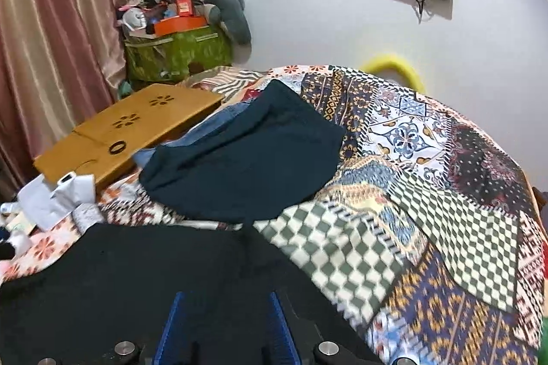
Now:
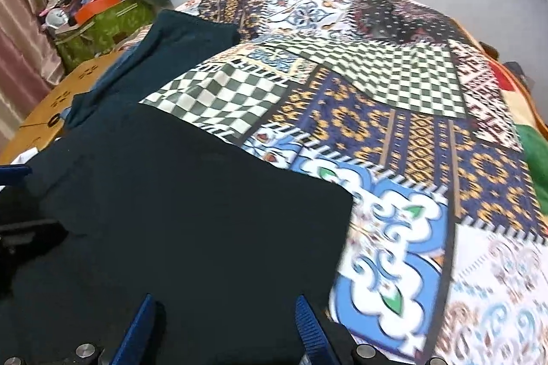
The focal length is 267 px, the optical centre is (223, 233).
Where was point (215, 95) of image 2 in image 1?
[345, 257]
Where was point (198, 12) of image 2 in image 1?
[301, 88]
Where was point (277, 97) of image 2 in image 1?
[393, 274]
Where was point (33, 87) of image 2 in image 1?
[90, 81]
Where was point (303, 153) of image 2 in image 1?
[401, 345]
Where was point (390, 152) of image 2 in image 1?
[453, 344]
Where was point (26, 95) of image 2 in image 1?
[81, 87]
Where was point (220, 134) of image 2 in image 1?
[353, 323]
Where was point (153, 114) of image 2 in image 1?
[303, 284]
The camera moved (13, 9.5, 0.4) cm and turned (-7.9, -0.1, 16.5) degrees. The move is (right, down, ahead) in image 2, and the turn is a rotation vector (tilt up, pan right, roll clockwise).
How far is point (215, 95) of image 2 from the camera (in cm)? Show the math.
Match in image 1: (345, 257)
Lens distortion: too large to triangulate
Depth ≈ 24.8 cm
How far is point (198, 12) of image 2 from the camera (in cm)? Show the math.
Match in image 1: (301, 88)
Lens distortion: too large to triangulate
Depth ≈ 49.0 cm
